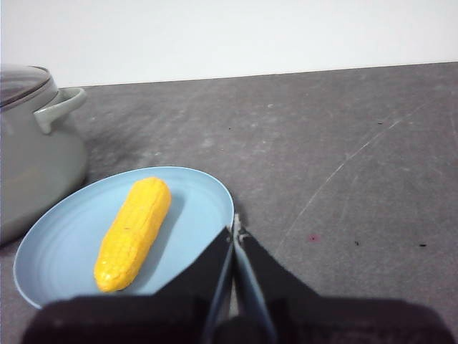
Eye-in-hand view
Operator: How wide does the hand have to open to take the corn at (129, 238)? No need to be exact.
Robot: Approximately 4 cm
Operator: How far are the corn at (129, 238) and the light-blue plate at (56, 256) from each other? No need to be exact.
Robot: Approximately 9 cm
